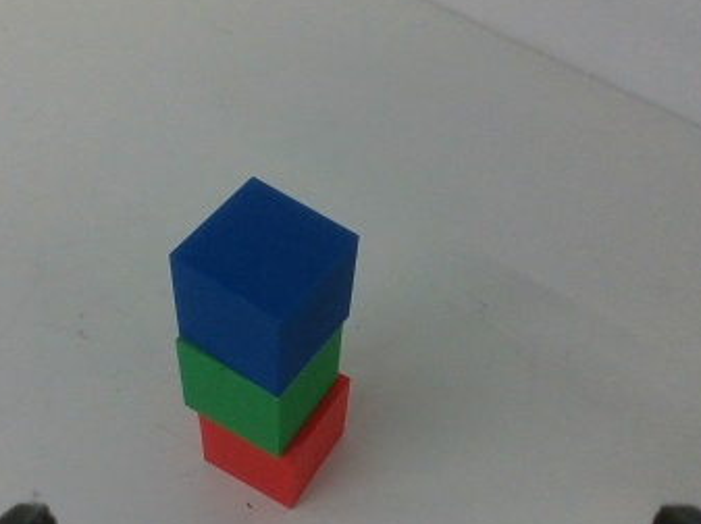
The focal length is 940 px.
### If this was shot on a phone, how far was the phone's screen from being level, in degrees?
Approximately 38°

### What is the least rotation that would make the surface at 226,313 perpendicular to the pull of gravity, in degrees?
Approximately 86°

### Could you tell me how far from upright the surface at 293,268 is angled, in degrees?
Approximately 89°

